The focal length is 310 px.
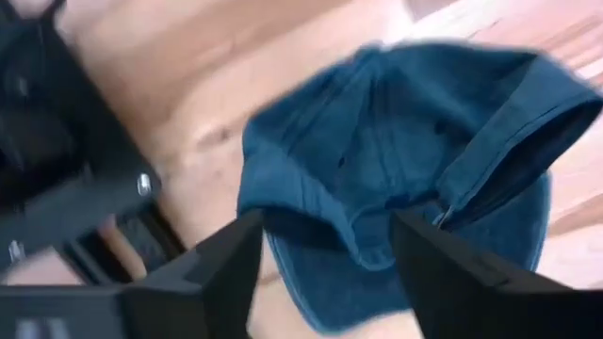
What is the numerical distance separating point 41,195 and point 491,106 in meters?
0.28

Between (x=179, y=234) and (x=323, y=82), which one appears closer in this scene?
(x=323, y=82)

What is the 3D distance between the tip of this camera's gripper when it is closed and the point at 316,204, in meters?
0.07

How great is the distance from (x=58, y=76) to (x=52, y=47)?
0.02 m

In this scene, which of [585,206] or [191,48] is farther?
[585,206]

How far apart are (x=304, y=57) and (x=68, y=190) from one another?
180 mm

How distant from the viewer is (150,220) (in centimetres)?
23.8

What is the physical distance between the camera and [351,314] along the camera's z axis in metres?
0.22

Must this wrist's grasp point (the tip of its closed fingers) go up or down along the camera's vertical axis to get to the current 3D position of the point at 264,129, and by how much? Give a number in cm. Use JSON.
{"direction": "up", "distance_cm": 4.7}

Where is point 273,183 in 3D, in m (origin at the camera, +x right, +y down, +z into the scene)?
(-0.017, 0.006, 0.174)

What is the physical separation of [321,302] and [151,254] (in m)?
0.14

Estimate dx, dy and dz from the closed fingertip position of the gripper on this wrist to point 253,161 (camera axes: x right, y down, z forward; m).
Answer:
(-0.040, -0.025, 0.072)

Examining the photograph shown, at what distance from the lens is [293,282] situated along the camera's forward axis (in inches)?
8.23

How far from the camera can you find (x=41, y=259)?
0.23m

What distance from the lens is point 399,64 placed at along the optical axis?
0.19m

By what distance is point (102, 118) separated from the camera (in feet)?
0.65

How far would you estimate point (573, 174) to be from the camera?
0.26 meters

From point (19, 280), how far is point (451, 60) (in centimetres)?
36.2

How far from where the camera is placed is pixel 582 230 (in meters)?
0.27

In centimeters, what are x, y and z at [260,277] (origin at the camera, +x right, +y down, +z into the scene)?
(-3.8, 9.3, 27.0)

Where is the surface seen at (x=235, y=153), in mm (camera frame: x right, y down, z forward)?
(-52, -15, 233)

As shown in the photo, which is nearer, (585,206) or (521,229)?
(521,229)

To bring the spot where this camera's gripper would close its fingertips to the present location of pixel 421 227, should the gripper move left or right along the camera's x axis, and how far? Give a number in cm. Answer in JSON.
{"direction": "right", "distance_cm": 2.5}

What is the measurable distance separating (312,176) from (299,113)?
0.138 ft

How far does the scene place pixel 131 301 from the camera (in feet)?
0.12
